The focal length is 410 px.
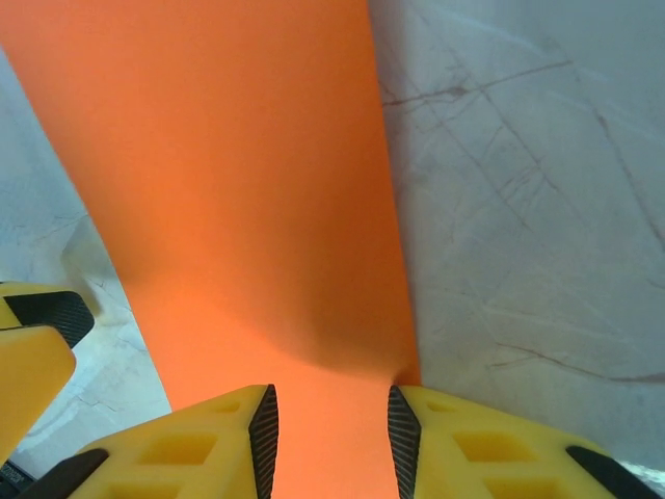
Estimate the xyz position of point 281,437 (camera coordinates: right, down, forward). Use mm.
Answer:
(-14, 56, 122)

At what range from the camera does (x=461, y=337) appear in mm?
77

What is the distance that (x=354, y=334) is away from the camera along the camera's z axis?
9.0 cm

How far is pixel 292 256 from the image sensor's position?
0.293ft

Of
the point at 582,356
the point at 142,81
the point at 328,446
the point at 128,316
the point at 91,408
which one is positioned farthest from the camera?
the point at 91,408

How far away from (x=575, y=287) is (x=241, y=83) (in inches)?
2.67

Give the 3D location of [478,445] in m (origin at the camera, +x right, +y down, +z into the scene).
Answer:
(0.026, 0.033, 0.070)

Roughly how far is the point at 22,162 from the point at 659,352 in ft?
0.558

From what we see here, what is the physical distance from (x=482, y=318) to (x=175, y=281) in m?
0.083

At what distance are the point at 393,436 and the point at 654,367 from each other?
0.051 metres

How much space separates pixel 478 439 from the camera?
0.069 m

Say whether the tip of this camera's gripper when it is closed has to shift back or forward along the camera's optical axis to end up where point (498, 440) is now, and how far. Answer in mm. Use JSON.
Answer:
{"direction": "back", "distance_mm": 25}

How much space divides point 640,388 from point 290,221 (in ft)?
0.222

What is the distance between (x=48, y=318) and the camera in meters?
0.139

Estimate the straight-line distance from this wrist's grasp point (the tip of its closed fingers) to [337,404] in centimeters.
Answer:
1.1

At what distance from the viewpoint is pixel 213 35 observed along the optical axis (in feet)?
0.248

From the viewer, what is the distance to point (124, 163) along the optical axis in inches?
4.14

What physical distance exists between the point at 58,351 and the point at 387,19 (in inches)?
4.46

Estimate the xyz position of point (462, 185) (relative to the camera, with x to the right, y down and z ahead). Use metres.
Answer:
(0.022, -0.010, 0.065)

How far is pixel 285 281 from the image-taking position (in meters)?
0.094

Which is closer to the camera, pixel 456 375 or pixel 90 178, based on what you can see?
pixel 456 375

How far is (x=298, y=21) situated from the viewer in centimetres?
6.6

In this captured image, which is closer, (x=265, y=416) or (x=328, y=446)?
(x=265, y=416)

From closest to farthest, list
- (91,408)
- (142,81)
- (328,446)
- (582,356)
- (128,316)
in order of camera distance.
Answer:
(582,356) → (142,81) → (328,446) → (128,316) → (91,408)

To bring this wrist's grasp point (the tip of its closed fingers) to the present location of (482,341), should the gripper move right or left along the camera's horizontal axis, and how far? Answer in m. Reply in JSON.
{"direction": "right", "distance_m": 0.027}

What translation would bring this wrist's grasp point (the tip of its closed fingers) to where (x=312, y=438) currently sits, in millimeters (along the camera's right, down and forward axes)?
(-6, 18, 21)

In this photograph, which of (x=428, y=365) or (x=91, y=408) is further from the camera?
(x=91, y=408)
